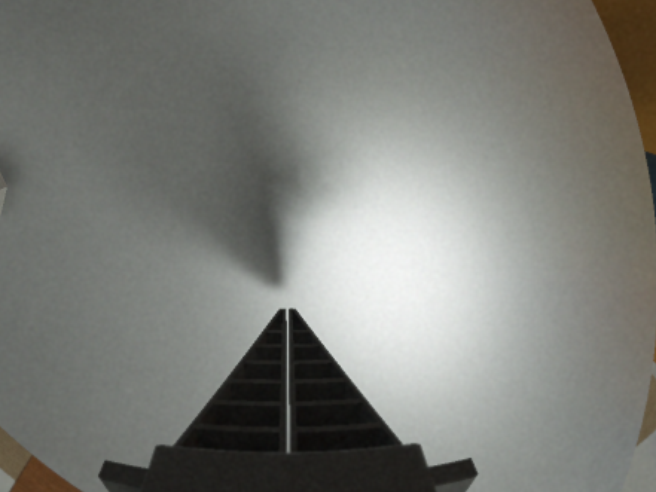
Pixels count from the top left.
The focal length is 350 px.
| pixel 150,305 distance from viewpoint | 15.2 cm |
| camera-to-pixel 598,237 distance | 15.3 cm |
| camera-to-pixel 109,107 distance | 11.4 cm |
| pixel 540,214 z-depth | 14.5 cm |
| point-to-point distance pixel 540,214–pixel 150,305 | 18.8 cm |
| pixel 510,24 camera distance | 11.1 cm |
